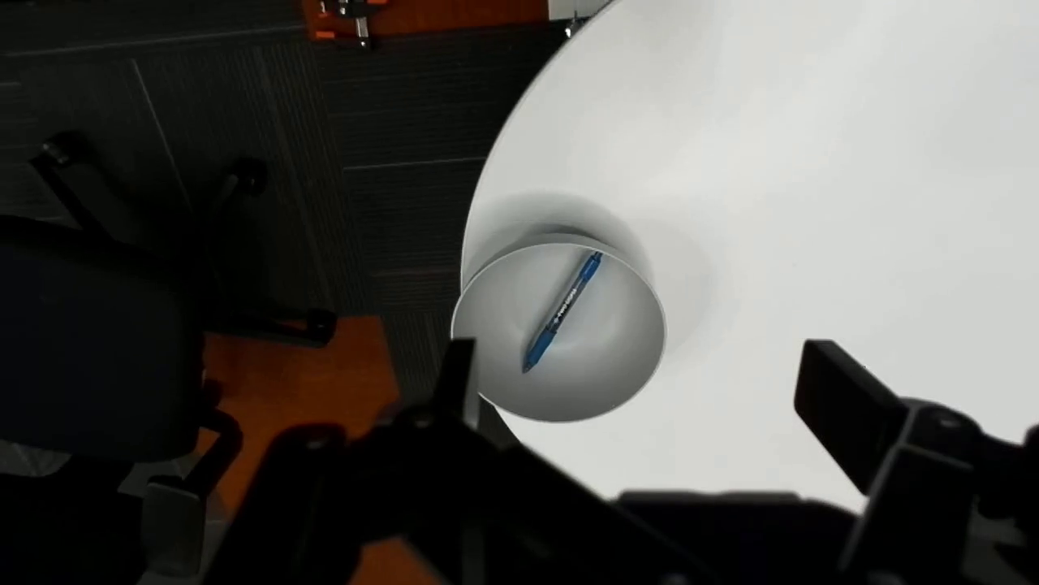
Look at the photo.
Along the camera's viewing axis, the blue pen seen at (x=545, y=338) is 20.6 inches out.
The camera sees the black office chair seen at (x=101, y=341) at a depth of 36.6 inches.
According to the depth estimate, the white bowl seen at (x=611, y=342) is 20.9 inches from the camera.
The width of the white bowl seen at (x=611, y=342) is 6.5 inches.
